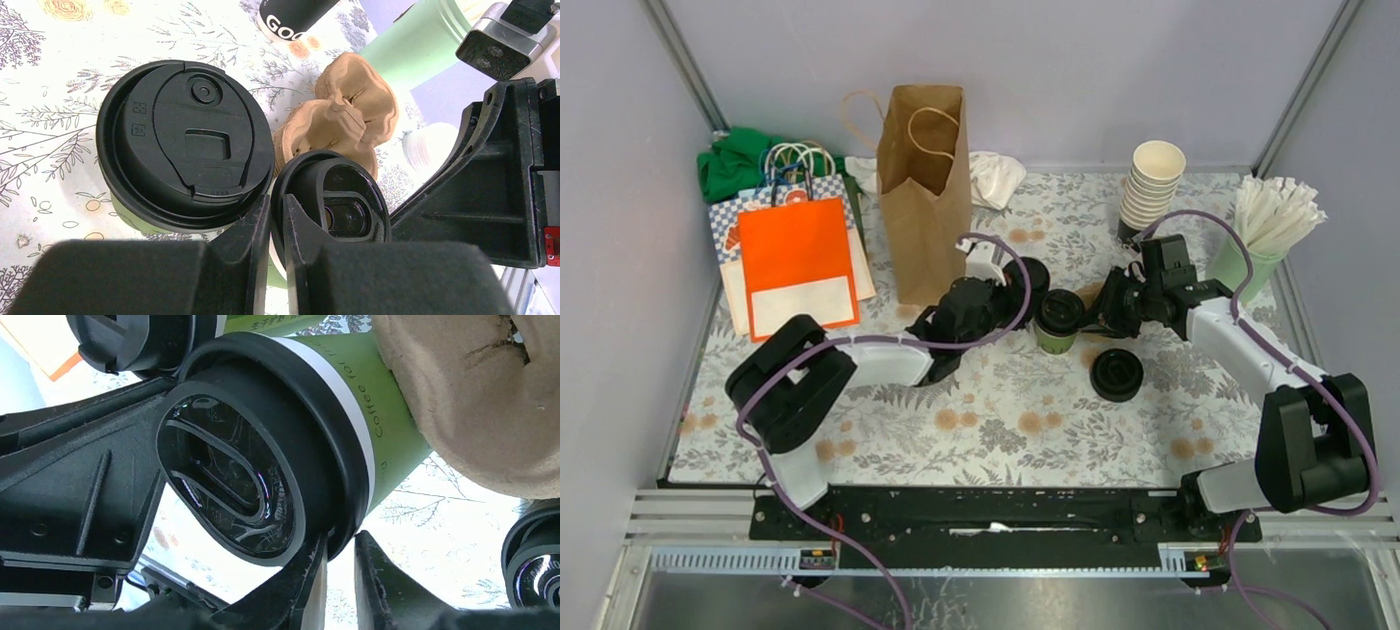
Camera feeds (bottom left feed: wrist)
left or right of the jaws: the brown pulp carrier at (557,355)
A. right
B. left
A
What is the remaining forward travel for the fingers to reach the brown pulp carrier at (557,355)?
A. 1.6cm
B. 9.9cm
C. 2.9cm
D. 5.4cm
D
